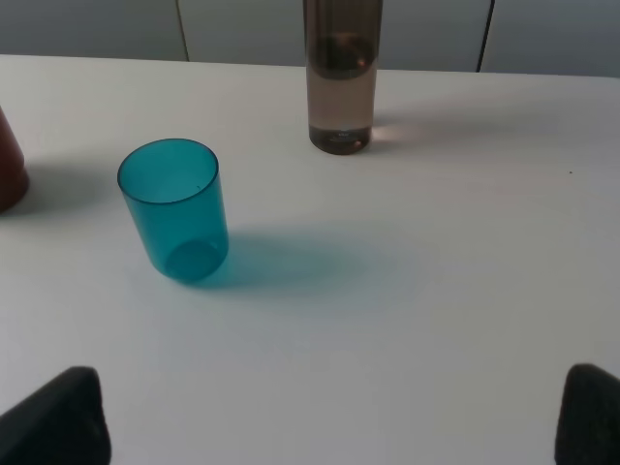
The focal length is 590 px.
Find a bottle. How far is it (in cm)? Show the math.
Position in the image: (341, 73)
Endpoints: (306, 77), (375, 77)
Span in pixels = 375 - 306 = 69 px
Physical span ≈ 6.1 cm
Depth = focal length × physical span / span in pixels = 590 × 6.1 / 69 = 52.2 cm
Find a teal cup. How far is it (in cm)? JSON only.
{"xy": [176, 208], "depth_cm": 39.6}
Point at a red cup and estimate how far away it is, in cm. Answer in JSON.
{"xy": [10, 160], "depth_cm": 50.5}
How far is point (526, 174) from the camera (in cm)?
55.8
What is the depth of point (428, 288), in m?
0.47
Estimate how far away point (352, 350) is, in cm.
42.7
